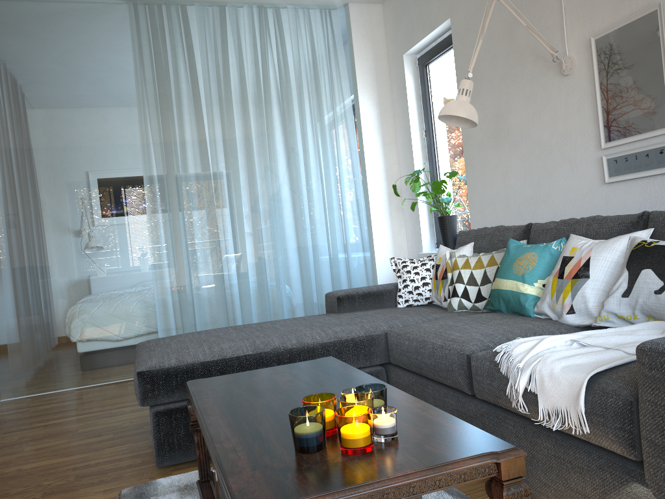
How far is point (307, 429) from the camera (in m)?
1.188
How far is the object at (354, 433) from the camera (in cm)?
119.2
